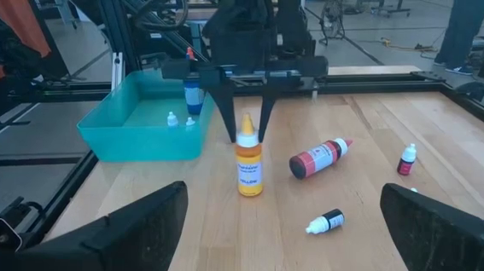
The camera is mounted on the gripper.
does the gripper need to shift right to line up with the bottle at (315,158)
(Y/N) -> Y
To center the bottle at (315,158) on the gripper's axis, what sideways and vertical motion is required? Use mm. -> right: 70 millimeters / down: 95 millimeters
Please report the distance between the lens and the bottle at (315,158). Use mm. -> 399 millimeters
